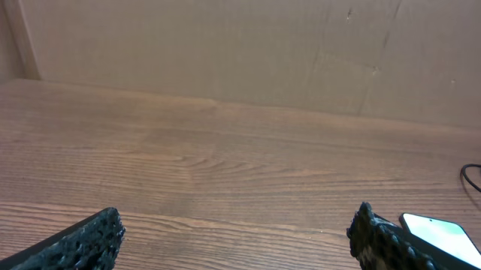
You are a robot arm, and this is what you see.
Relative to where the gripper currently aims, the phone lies 26 centimetres to the right and 17 centimetres down.
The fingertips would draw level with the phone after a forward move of 15 centimetres.
